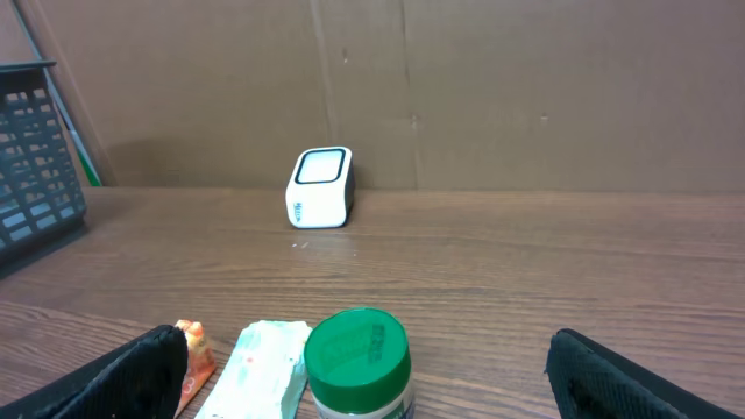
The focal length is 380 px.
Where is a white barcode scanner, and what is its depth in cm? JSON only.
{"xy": [319, 196], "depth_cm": 54.2}
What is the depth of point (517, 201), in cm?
56.4
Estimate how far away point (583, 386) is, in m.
0.079
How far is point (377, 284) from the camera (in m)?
0.424
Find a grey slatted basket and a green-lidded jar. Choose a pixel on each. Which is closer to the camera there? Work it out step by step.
Grey slatted basket: pixel (42, 204), depth ≈ 58.0 cm
Green-lidded jar: pixel (357, 359), depth ≈ 22.4 cm
Comparison: 22.4 < 58.0
Closer: green-lidded jar
